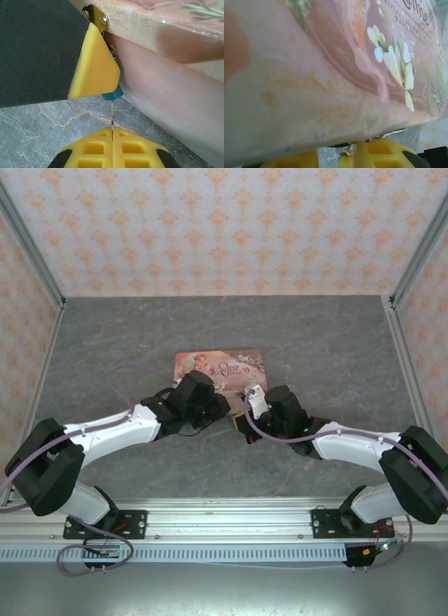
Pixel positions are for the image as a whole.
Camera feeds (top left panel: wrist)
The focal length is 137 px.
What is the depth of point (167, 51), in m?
0.057
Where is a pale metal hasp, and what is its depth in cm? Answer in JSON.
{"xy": [95, 15], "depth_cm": 7.5}
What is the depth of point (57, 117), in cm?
20.9
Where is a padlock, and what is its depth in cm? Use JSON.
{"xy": [112, 94], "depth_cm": 9.1}
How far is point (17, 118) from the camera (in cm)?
23.6
